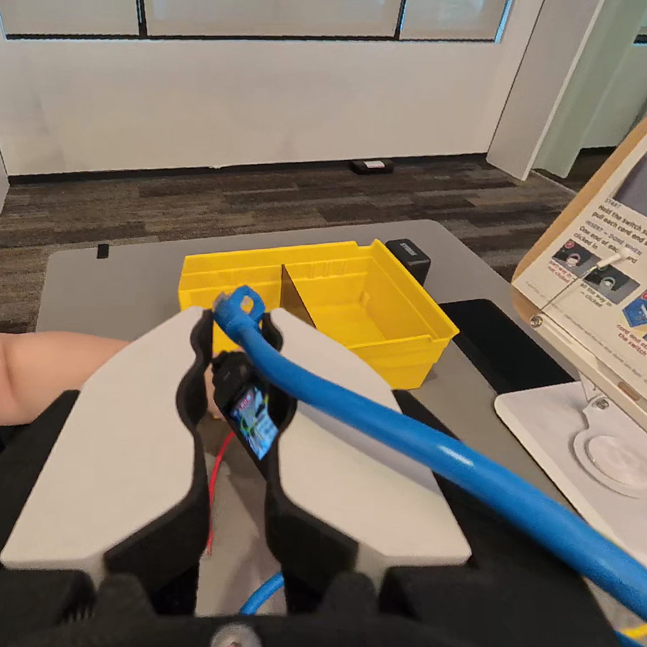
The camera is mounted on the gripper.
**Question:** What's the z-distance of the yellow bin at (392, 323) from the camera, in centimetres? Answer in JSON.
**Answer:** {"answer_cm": 65}

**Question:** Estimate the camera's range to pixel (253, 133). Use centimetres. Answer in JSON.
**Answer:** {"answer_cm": 290}

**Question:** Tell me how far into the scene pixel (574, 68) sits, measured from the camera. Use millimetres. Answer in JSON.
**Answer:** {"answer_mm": 3063}

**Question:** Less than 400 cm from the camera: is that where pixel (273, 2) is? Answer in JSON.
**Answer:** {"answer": true}

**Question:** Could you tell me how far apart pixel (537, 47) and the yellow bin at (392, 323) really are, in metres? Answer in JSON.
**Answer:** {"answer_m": 3.35}

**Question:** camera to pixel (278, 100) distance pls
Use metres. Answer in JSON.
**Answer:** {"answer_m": 2.85}

